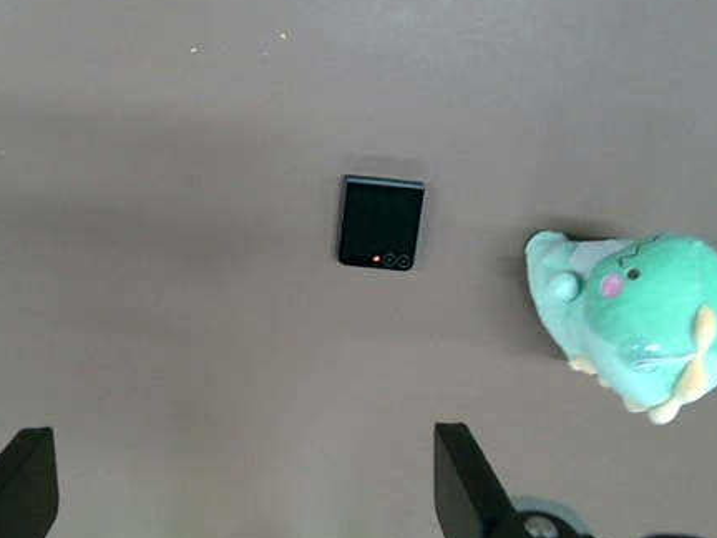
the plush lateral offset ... right: 25.5 centimeters
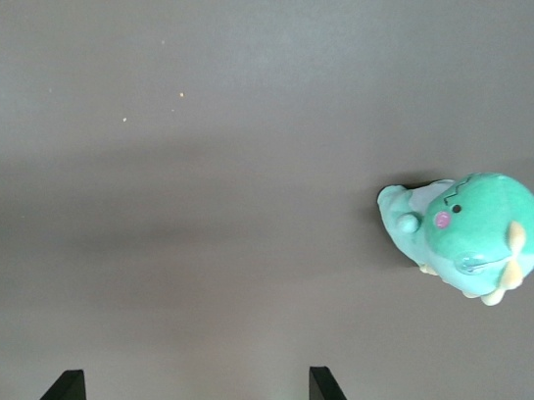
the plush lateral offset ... right: 24.3 centimeters
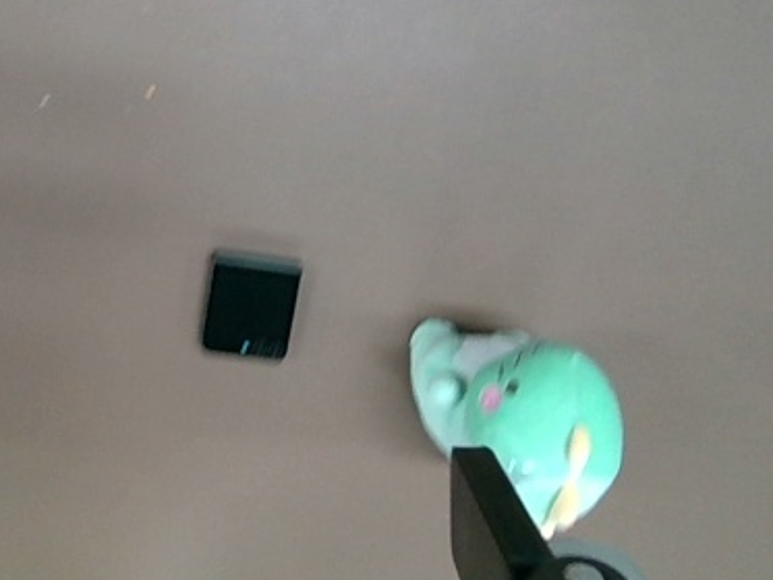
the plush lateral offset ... right: 17.8 centimeters
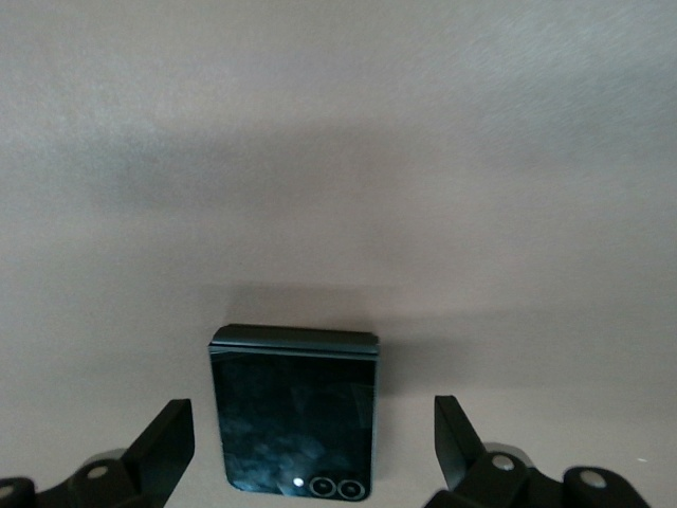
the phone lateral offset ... left: 0.8 centimeters
